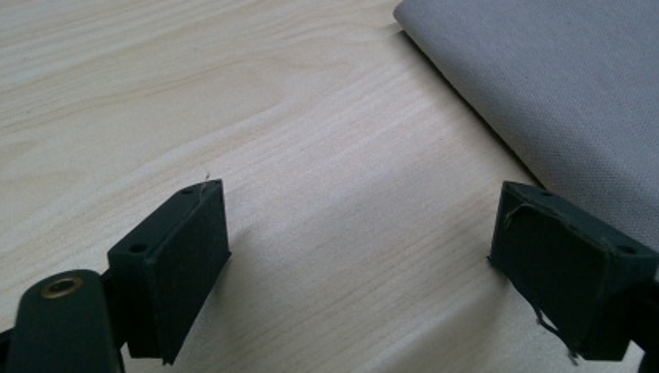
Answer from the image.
How far away from the viewer does pixel (528, 18) sit, in m? Reply in plain English.
The camera is 0.119 metres from pixel (528, 18).

Check: pixel (310, 163) nearer than 0.07 metres to camera? Return a boolean.
False

Need depth of pixel (498, 276) from the camera. Answer in m. Reply in plain English.
Estimated at 0.099 metres.

camera to pixel (372, 11) longer than camera to pixel (72, 241)? Return a boolean.
True

Depth estimate for pixel (299, 35), please. Answer in m. Reply in plain English.
It's about 0.148 metres away.

Tell me the distance from the viewpoint to pixel (482, 276). Answer in m. Reply in plain English.
Estimated at 0.099 metres.

